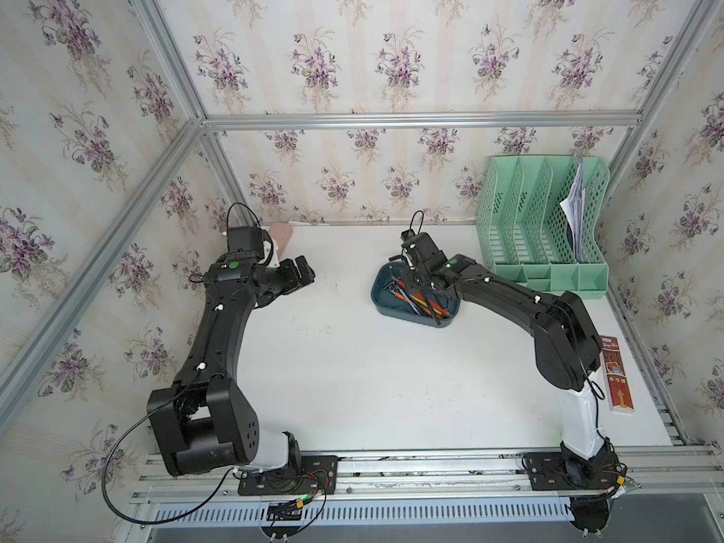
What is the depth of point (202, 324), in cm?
49.2
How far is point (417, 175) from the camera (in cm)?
114.0
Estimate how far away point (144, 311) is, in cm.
77.9
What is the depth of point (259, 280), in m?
0.603
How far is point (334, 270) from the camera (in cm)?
110.2
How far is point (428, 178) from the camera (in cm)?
115.4
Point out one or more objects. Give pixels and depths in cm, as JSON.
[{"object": "long black hex key", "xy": [406, 296], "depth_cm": 101.6}, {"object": "pink case", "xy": [280, 231], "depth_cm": 117.7}]
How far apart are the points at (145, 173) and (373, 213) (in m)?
0.655
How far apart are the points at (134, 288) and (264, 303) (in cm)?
27.3
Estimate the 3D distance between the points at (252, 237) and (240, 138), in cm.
51.6
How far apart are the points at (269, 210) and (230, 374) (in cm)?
86.4
